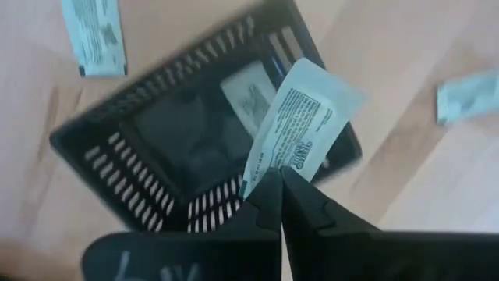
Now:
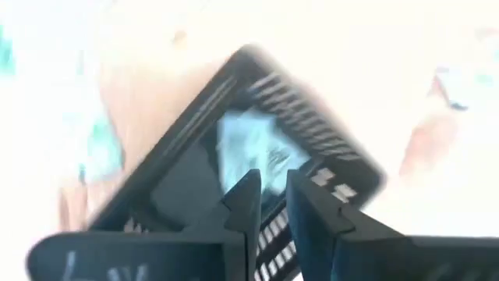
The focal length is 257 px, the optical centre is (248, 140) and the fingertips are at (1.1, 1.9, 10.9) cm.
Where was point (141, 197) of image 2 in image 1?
[127, 117]
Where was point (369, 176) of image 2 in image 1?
[347, 150]
